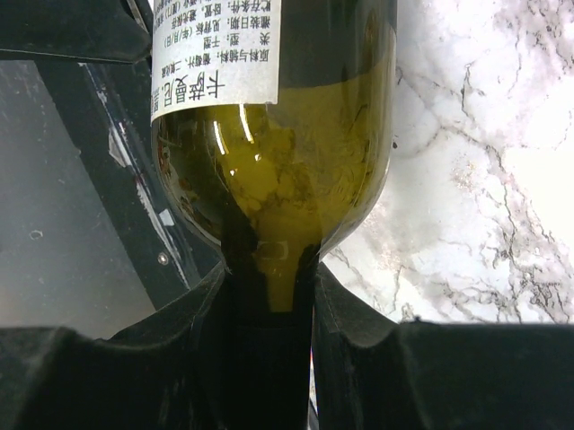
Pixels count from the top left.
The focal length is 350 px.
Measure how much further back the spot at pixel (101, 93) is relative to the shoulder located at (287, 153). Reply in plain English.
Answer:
The camera's distance to the spot at pixel (101, 93) is greater than its distance to the shoulder located at (287, 153) by 238mm.
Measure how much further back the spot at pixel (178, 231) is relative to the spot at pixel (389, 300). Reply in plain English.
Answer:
The camera's distance to the spot at pixel (178, 231) is greater than its distance to the spot at pixel (389, 300) by 65mm.
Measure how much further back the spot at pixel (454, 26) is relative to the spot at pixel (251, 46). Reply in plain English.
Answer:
The camera's distance to the spot at pixel (454, 26) is greater than its distance to the spot at pixel (251, 46) by 127mm.
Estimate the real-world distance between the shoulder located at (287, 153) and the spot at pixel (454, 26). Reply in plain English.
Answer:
From the shoulder located at (287, 153) to the spot at pixel (454, 26) it is 183mm.
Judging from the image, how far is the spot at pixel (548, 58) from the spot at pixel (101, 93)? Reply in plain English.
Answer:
Taking depth into account, the spot at pixel (548, 58) and the spot at pixel (101, 93) are 341mm apart.
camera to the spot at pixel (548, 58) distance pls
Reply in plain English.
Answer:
The z-distance from the camera to the spot at pixel (548, 58) is 192mm.
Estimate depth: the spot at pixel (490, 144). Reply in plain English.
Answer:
The estimated depth of the spot at pixel (490, 144) from the camera is 214mm.
